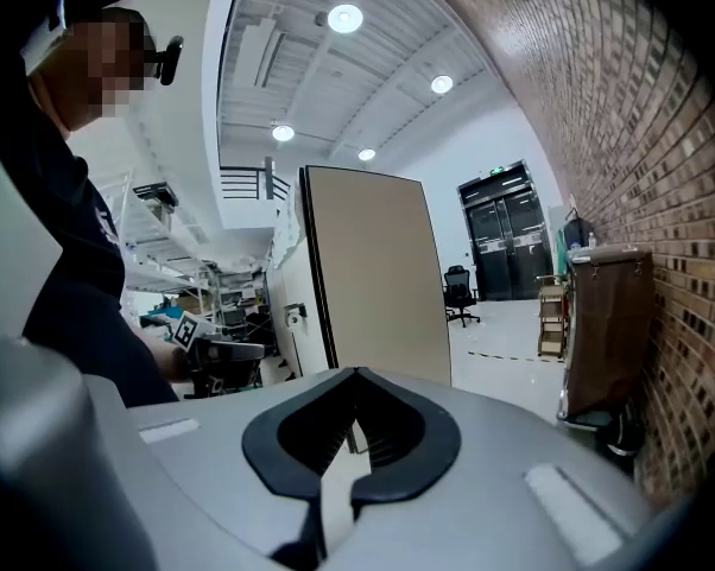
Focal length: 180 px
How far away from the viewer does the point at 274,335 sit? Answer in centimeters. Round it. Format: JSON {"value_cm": 304}
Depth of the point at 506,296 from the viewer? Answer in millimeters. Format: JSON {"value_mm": 3599}
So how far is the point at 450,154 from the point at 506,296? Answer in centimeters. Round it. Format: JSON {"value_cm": 397}
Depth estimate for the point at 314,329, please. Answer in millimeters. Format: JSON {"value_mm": 1012}
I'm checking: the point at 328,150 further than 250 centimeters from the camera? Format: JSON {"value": true}
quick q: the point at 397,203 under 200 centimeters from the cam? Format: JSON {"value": true}
